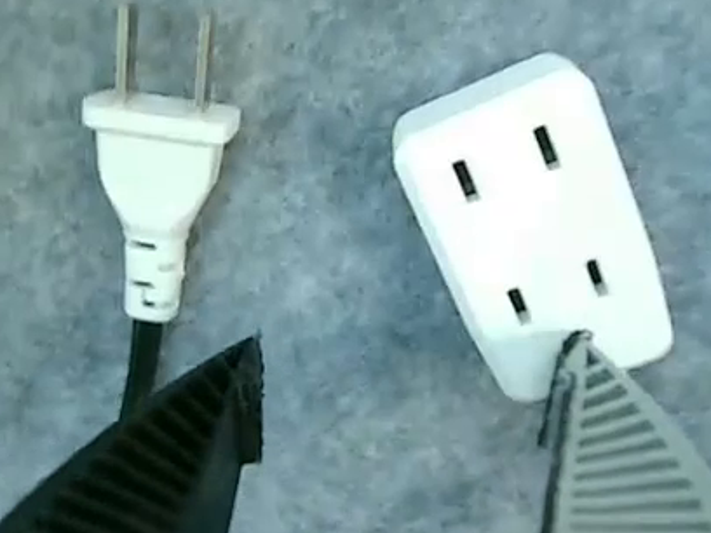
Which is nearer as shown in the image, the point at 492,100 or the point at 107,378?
the point at 492,100

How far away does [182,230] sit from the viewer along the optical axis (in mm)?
126

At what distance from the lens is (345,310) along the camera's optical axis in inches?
5.28

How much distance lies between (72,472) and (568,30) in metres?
0.094

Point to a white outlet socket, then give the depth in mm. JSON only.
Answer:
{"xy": [530, 225], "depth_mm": 127}

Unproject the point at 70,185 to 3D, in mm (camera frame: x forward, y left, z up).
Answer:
(129, 47, 13)

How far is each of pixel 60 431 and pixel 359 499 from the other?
5.7 cm

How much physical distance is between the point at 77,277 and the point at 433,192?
63 mm

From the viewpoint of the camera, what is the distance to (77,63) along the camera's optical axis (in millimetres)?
124

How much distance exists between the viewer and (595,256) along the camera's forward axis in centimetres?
12.9

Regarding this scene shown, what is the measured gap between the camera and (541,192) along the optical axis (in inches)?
4.93

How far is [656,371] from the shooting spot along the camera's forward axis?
136mm

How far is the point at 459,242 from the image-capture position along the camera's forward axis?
12.8 cm

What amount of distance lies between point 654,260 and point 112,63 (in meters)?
0.093

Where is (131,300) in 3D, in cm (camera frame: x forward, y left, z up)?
(13.3, 3.8, -0.6)

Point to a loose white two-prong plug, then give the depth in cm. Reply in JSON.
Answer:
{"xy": [161, 169], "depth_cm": 12.1}

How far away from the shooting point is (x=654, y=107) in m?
0.124
